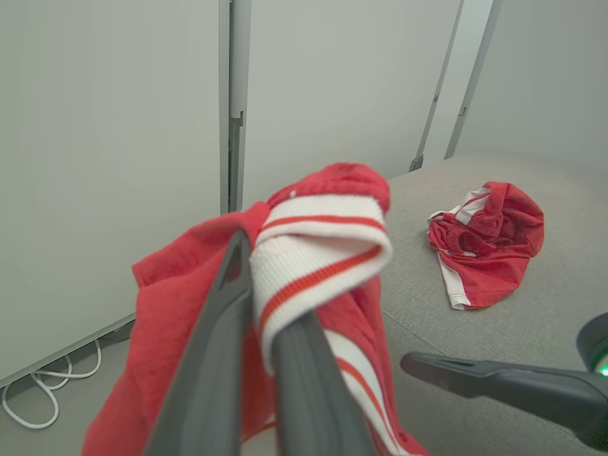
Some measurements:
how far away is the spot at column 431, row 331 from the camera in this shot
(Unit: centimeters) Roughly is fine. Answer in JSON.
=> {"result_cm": 42}
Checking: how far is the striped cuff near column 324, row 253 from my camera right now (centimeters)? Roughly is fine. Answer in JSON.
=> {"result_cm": 8}
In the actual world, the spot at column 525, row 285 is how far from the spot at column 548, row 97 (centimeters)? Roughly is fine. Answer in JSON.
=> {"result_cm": 100}
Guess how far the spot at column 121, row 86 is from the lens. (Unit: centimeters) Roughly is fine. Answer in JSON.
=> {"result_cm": 49}
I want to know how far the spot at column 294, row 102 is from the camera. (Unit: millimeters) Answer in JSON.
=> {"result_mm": 816}
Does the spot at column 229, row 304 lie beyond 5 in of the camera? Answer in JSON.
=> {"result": false}
